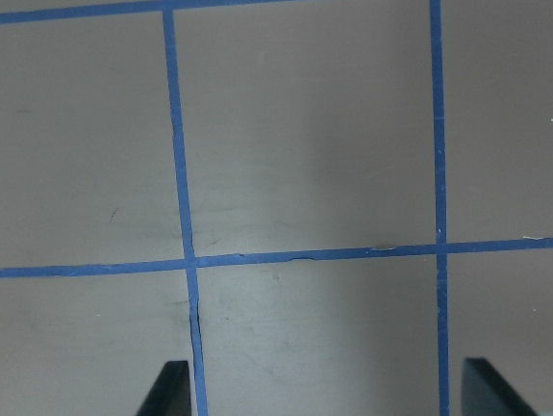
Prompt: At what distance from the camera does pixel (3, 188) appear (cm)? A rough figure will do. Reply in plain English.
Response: From where the picture was taken, pixel (3, 188) is about 44 cm away.

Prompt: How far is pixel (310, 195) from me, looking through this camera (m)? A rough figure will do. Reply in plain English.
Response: Seen from the camera, pixel (310, 195) lies at a depth of 0.42 m.

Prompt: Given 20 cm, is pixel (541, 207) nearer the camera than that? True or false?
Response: False.

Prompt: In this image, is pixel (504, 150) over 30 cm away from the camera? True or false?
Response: True.

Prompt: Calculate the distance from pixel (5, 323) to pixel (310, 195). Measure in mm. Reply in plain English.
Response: Taking depth into account, pixel (5, 323) and pixel (310, 195) are 331 mm apart.

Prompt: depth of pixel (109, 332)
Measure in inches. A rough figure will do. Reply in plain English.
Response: The depth of pixel (109, 332) is 18 in.

